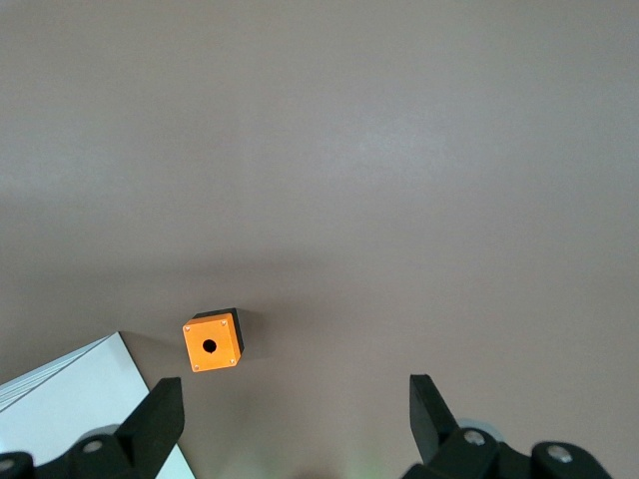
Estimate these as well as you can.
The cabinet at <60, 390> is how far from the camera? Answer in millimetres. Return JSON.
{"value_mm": 495}
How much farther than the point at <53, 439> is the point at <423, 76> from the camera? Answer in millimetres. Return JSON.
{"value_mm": 147}
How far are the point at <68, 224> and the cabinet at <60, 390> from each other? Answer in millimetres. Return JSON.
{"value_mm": 282}
